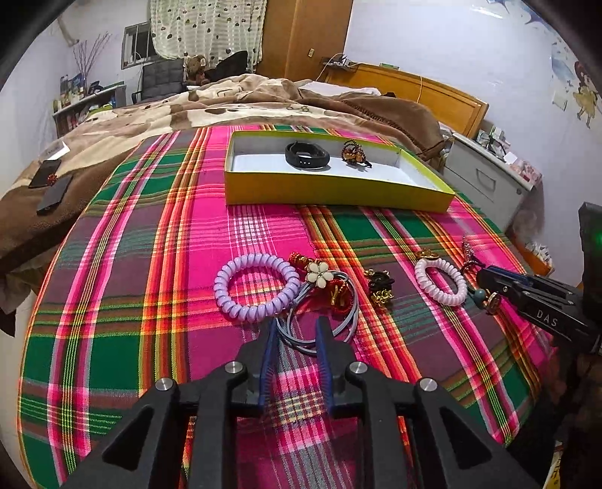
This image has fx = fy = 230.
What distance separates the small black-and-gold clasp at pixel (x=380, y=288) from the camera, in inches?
Approx. 5.9 in.
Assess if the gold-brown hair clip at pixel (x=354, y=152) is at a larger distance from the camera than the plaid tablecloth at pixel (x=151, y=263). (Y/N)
Y.
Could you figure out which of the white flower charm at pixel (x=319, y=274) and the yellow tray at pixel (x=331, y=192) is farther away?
The yellow tray.
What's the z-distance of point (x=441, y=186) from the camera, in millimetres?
Approx. 269 mm.
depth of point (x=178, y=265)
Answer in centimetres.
Approx. 15.0 cm.
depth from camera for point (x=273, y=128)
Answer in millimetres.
Approx. 410 mm.
